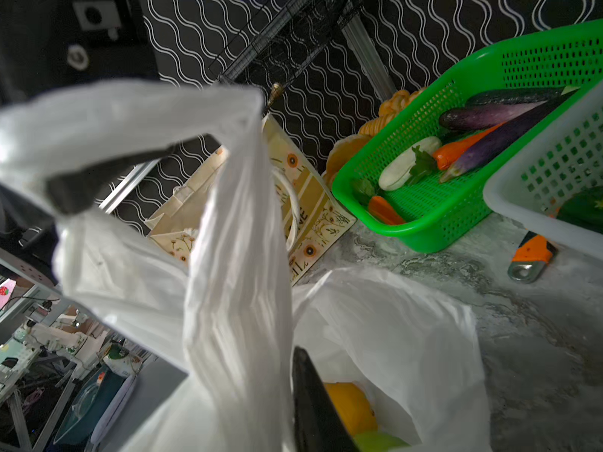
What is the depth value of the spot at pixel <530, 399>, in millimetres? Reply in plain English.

The camera sees the spot at pixel <530, 399> at a depth of 265 millimetres.

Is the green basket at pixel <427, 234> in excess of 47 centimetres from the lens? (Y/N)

N

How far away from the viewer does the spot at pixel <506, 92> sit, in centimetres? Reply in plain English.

The distance from the camera to the spot at pixel <506, 92> is 48.8 centimetres.

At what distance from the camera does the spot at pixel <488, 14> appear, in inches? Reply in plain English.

Seen from the camera, the spot at pixel <488, 14> lies at a depth of 19.5 inches.

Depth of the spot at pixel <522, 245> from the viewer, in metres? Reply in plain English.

From the viewpoint of this photo, the spot at pixel <522, 245> is 0.339 metres away.

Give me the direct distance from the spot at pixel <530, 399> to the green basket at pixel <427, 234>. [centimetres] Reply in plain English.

distance from the spot at pixel <530, 399> to the green basket at pixel <427, 234> is roughly 17.8 centimetres

